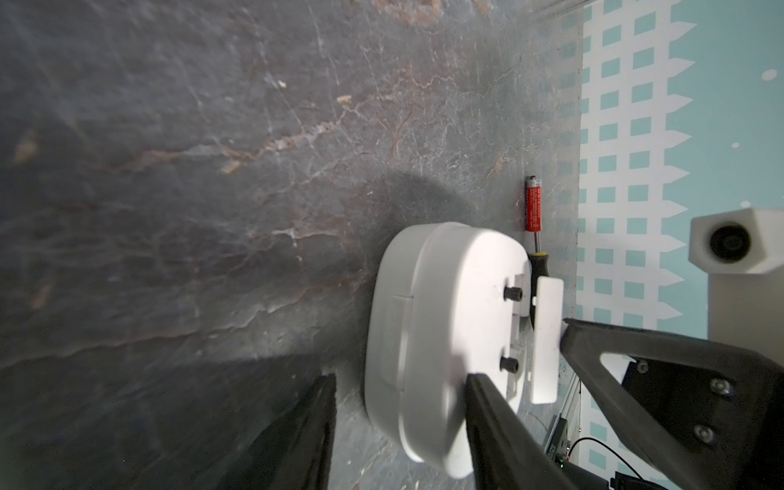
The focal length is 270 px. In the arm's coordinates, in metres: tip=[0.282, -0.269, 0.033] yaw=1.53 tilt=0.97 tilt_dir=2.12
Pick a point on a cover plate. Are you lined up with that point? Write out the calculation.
Cover plate: pixel (546, 339)
Going straight down, the gripper lands at: (395, 393)
Error right in the image ≈ 0.094 m
Error up in the image ≈ -0.001 m
Image right, in the arm's axes = (cos(yaw), sin(yaw)) = (cos(1.53), sin(1.53)) = (0.041, 0.999)
Image up, in the arm's axes = (-sin(yaw), cos(yaw)) = (-0.999, 0.041)
Move = error right × image right + error up × image up = 0.094 × (0.041, 0.999) + (-0.001) × (-0.999, 0.041) = (0.005, 0.094) m
Goal = tip + move = (0.282, -0.269) + (0.005, 0.094) = (0.287, -0.175) m
Distance to move = √(0.005² + 0.094²) = 0.094 m
Lined up (within 0.02 m)? 0.094 ≥ 0.02, so no
